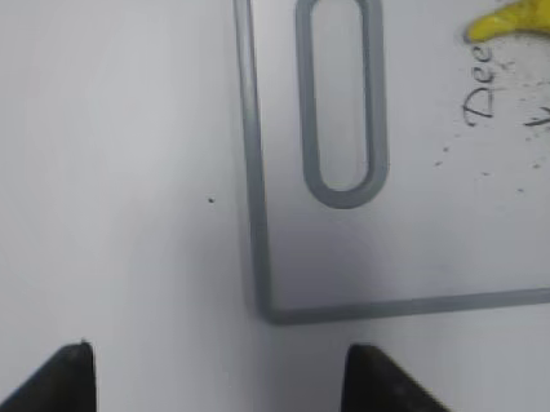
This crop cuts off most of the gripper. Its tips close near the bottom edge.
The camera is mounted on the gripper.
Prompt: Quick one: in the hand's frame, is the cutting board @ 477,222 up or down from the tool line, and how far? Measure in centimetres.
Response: Down by 3.5cm

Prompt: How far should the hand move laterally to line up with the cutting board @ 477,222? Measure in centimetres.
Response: Right by 12.7cm

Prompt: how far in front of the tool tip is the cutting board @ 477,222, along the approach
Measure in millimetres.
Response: 190mm

